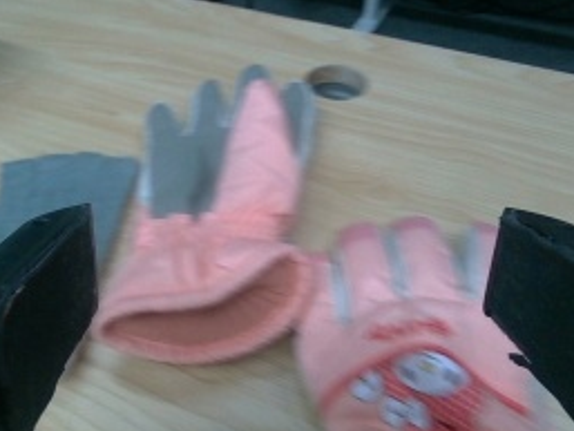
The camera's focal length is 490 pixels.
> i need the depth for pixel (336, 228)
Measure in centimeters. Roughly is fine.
About 29 cm.
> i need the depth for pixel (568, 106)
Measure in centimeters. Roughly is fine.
About 38 cm.
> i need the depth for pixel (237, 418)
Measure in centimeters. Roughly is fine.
About 22 cm.
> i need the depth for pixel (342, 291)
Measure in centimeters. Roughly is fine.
About 23 cm.
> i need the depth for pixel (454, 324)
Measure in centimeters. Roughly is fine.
About 20 cm.
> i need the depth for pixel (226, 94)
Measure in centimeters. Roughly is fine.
About 38 cm.
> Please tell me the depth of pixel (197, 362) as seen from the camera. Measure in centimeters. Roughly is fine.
About 23 cm.
